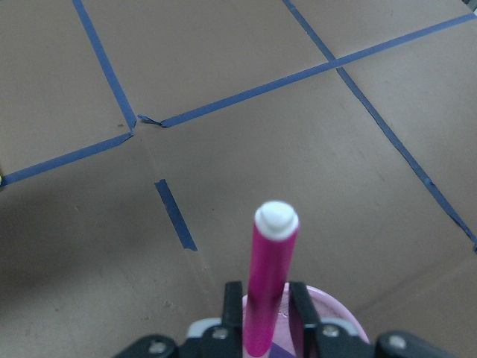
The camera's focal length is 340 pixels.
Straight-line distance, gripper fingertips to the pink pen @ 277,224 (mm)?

Roughly 67 mm

